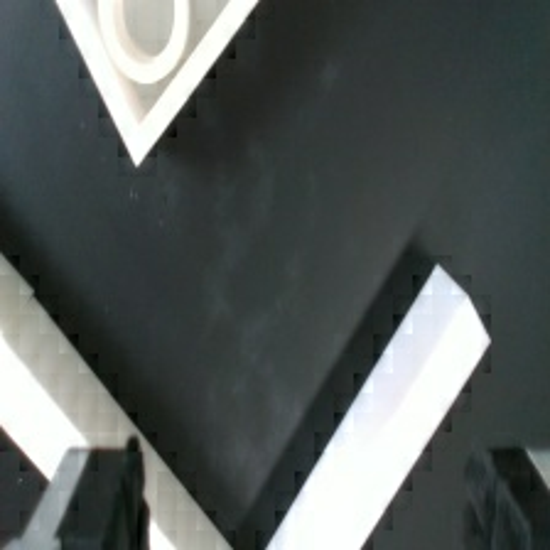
> is the spot at (209, 96) nearer to camera compared to the spot at (514, 239)
yes
> Tell me whether the spot at (165, 119) is closer to the camera than the spot at (313, 524).
yes
> How much distance separates the camera from the spot at (209, 369)? Roughly is fine.
Approximately 0.21 m.
> What's the camera's distance to the spot at (84, 310)? Roughly is fine.
Around 0.19 m.
> I'd like the distance from the camera to the spot at (92, 359). Roughly is fine.
I'd say 0.20 m.
> From the spot at (165, 119), how far is the spot at (209, 96)? Roughly is fine.
That's roughly 0.03 m.
> What is the Euclidean distance between the spot at (313, 524) and the spot at (92, 359)? Roughly is fine.
Looks like 0.12 m.
